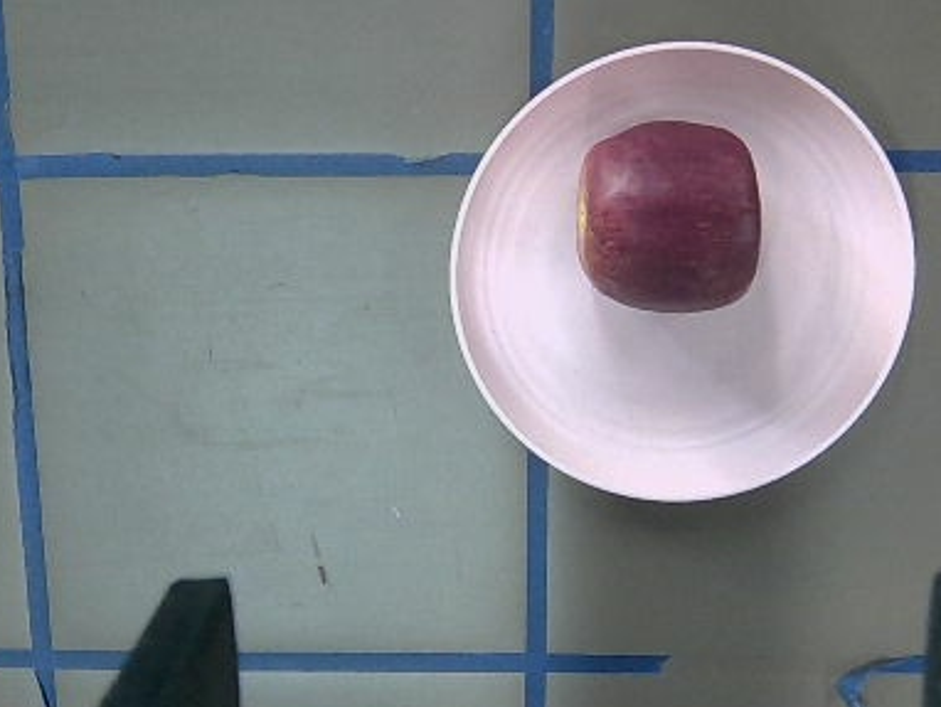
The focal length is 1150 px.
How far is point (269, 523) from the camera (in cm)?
54.5
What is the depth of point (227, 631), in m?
0.141
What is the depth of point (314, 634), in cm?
55.5
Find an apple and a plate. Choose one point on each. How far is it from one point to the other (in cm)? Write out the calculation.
Apple: at (668, 193), depth ≈ 43.1 cm
Plate: at (654, 405), depth ≈ 52.2 cm
Gap in the image plane ≈ 8.6 cm
Depth gap = 52.2 − 43.1 = 9.1 cm
Total distance = √(gap in the image plane² + depth gap²) = √(8.6² + 9.1²) = 12.5 cm
